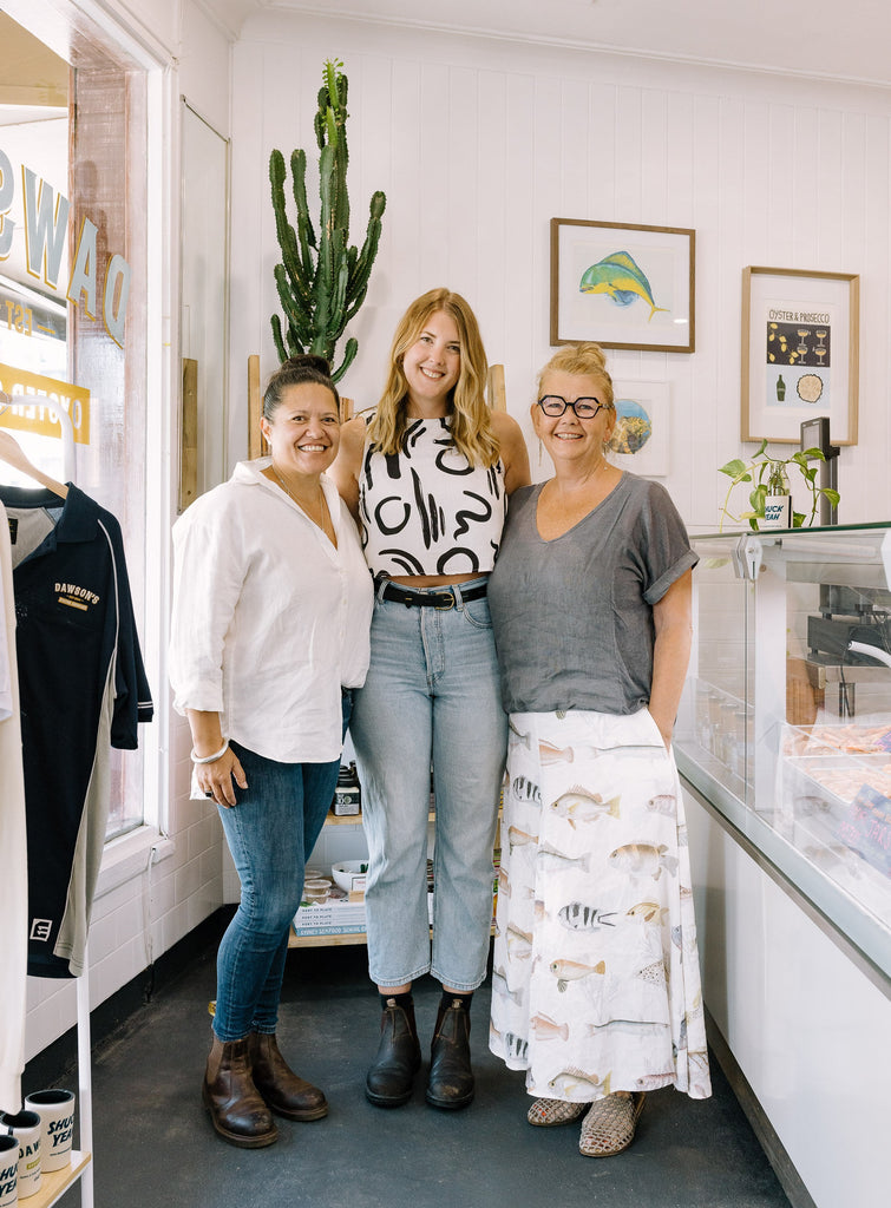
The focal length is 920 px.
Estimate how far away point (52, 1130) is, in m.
1.506
